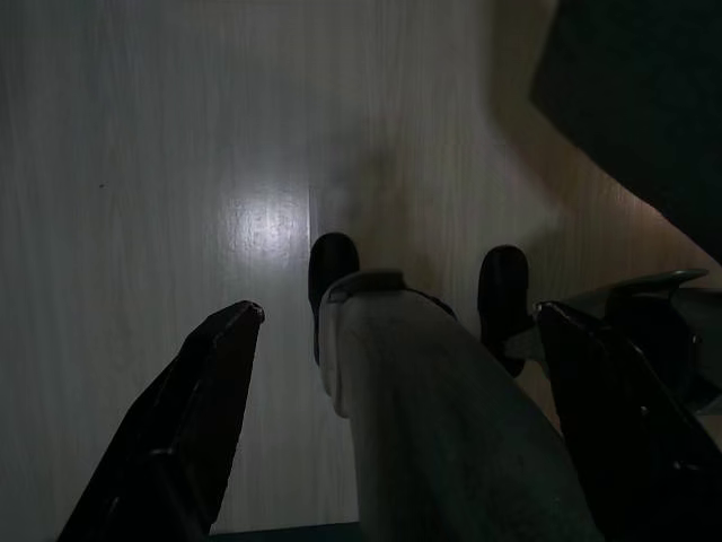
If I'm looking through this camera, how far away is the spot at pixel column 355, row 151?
roughly 595mm
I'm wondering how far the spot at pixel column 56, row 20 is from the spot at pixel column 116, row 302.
roughly 344mm
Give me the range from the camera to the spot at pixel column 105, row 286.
roughly 588mm
